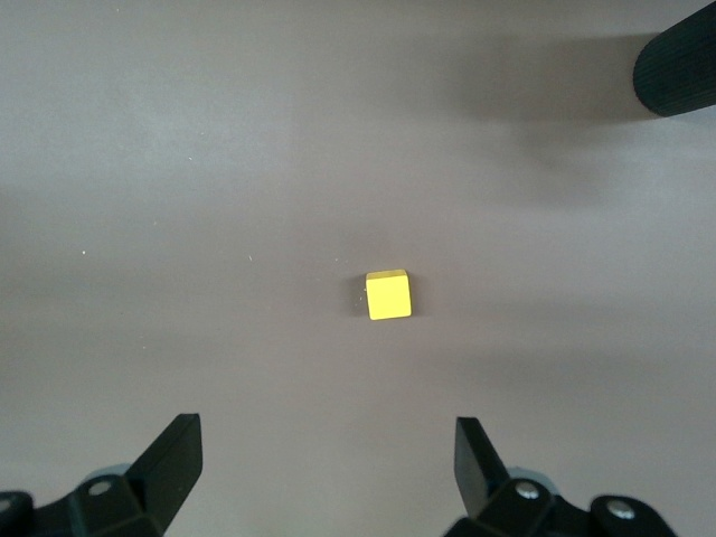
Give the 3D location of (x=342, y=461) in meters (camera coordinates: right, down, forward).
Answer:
(-0.025, 0.269, 0.606)

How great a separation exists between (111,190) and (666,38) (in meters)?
0.663

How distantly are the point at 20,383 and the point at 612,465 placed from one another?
2.731 feet

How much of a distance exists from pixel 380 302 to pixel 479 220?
6.40 inches

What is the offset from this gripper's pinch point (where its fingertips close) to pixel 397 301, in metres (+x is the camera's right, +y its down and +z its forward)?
(0.054, -0.023, 0.348)

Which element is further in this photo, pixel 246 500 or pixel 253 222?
pixel 246 500

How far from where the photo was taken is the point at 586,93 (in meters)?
0.512

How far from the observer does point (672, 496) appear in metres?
0.599

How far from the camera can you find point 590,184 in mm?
530

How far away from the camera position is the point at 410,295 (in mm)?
512

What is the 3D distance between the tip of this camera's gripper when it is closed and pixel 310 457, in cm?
49.1

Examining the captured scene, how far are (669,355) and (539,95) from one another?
14.86 inches

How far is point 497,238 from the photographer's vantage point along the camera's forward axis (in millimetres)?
545

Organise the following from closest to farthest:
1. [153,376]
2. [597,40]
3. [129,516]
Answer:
1. [129,516]
2. [597,40]
3. [153,376]

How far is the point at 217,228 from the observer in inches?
21.81

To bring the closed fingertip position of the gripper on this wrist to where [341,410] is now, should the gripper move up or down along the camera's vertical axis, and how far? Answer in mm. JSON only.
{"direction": "down", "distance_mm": 132}

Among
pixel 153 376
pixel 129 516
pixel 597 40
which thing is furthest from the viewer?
pixel 153 376

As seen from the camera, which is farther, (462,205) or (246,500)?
(246,500)

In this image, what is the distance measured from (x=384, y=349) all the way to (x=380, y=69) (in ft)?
1.148

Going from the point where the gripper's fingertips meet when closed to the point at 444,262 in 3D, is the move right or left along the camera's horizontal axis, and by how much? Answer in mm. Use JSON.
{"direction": "right", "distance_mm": 118}

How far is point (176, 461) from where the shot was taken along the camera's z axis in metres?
0.129

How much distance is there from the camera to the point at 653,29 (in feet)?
1.634

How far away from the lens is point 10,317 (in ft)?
1.913

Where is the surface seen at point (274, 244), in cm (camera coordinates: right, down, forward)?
(-11.0, -3.3, 55.5)

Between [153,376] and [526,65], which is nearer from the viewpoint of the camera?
[526,65]

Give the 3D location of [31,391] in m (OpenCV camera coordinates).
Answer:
(-0.462, 0.170, 0.602)

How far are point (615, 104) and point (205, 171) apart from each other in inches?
19.95
